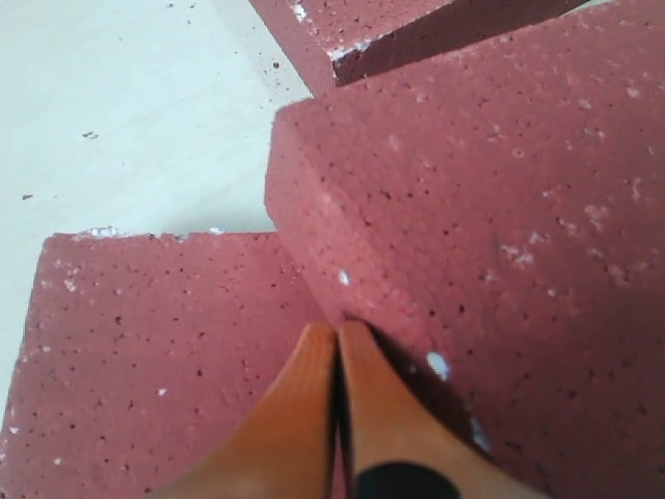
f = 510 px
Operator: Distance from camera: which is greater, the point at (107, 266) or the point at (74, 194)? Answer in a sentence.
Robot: Between the point at (74, 194) and the point at (107, 266), the one that lies farther from the camera is the point at (74, 194).
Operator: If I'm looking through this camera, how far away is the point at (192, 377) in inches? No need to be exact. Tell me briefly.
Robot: The point at (192, 377) sits 6 inches from the camera.
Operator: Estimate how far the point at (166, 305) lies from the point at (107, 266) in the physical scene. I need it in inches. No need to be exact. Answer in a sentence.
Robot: The Euclidean distance from the point at (107, 266) to the point at (166, 305) measures 1 inch.
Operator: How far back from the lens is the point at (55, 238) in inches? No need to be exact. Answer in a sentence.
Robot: The distance between the lens and the point at (55, 238) is 7 inches.
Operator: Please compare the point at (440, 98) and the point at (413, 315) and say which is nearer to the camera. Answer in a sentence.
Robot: Comparing the point at (440, 98) and the point at (413, 315), the smaller distance from the camera belongs to the point at (413, 315).
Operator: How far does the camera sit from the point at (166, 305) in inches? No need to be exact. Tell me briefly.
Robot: The point at (166, 305) is at a depth of 6 inches.
